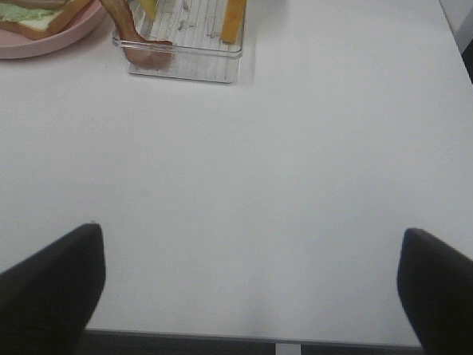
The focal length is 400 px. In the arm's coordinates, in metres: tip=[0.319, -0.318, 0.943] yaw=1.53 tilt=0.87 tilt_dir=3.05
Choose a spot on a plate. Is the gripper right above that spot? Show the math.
Plate: pixel (17, 45)
Spot straight below the gripper: (234, 326)
Error right in the image ≈ -0.225 m
Error up in the image ≈ 0.262 m
Image right, in the arm's axes = (cos(yaw), sin(yaw)) = (cos(1.53), sin(1.53)) = (0.041, 0.999)
Image up, in the arm's axes = (-sin(yaw), cos(yaw)) = (-0.999, 0.041)
Move = error right * image right + error up * image up = -0.225 * (0.041, 0.999) + 0.262 * (-0.999, 0.041) = (-0.271, -0.214) m
Goal = tip + move = (0.319, -0.318) + (-0.271, -0.214) = (0.048, -0.532) m
Distance to move = sqrt((-0.271)^2 + (-0.214)^2) = 0.345 m
Lined up (within 0.02 m)? 0.345 >= 0.02, so no
